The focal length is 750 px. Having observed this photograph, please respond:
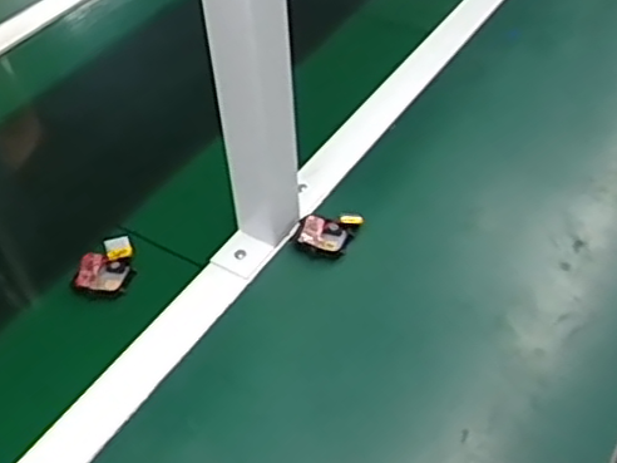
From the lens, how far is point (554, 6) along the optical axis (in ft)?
2.62

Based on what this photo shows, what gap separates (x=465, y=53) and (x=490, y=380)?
0.38 metres

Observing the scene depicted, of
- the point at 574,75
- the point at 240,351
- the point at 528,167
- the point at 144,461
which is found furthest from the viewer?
the point at 574,75

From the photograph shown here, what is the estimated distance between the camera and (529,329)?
560mm

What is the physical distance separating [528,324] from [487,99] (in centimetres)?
27.6

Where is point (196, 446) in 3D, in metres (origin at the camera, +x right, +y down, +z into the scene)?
(-0.074, 0.142, 0.497)

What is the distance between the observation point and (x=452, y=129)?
0.73 m

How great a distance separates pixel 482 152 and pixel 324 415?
1.006ft

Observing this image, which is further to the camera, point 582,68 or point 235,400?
point 582,68

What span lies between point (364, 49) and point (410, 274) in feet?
1.07

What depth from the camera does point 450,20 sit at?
2.593 ft

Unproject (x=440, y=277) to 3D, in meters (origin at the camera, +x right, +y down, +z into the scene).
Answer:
(0.107, 0.037, 0.599)

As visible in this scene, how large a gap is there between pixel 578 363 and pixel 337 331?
0.578 feet

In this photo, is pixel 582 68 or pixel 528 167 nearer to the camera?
pixel 528 167

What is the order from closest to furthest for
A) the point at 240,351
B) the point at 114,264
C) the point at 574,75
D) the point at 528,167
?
the point at 240,351 → the point at 114,264 → the point at 528,167 → the point at 574,75

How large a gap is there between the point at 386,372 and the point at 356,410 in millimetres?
38

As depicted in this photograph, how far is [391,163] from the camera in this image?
685mm

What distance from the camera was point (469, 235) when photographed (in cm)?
62.9

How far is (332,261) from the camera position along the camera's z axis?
0.60m

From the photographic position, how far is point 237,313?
0.57 m

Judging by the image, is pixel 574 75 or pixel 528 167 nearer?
pixel 528 167

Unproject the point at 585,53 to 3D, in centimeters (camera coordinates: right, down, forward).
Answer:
(29.5, -19.0, 78.9)

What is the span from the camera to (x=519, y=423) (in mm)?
504
